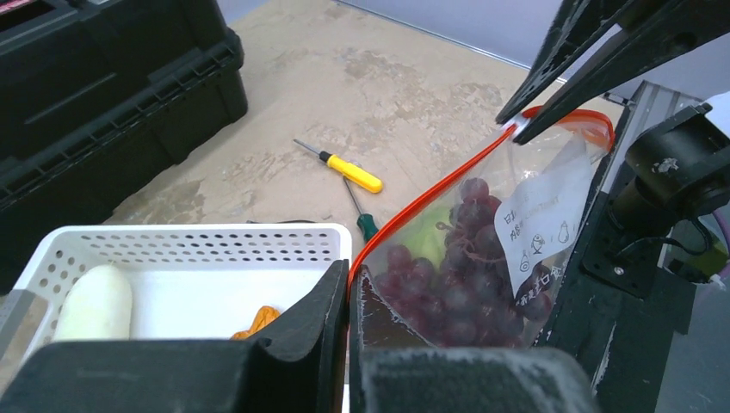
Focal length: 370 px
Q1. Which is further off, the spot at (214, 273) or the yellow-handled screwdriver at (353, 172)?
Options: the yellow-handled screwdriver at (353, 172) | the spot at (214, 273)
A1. the yellow-handled screwdriver at (353, 172)

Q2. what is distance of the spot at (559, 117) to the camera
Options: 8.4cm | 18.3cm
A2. 18.3cm

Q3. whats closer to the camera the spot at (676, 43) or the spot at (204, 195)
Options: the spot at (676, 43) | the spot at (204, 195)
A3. the spot at (676, 43)

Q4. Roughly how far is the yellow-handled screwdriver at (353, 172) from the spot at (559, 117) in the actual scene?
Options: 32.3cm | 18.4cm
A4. 32.3cm

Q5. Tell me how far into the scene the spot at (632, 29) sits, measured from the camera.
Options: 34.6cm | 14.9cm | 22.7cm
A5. 14.9cm

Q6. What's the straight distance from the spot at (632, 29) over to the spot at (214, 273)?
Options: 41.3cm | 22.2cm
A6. 41.3cm

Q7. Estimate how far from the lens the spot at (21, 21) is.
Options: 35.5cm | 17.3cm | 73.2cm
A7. 35.5cm

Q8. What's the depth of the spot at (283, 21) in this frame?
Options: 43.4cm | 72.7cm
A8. 72.7cm

